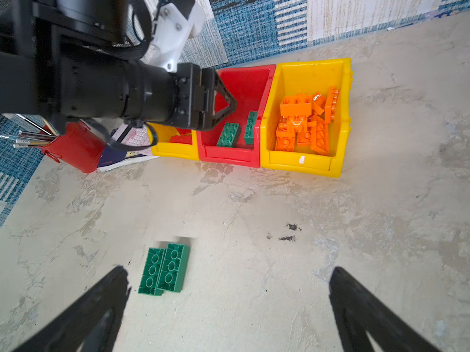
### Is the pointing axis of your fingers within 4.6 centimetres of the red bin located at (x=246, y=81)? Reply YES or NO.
NO

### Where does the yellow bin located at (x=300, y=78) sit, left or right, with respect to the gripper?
right

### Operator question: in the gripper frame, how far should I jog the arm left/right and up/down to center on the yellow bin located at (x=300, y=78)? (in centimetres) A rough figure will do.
right: 14, up: 5

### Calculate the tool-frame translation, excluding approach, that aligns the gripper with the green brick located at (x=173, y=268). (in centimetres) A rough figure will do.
left: 8, down: 20

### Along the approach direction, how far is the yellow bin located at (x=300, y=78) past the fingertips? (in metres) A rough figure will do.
0.34

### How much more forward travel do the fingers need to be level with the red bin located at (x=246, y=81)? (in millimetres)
390

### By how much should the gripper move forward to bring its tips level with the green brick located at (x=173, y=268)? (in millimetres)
162

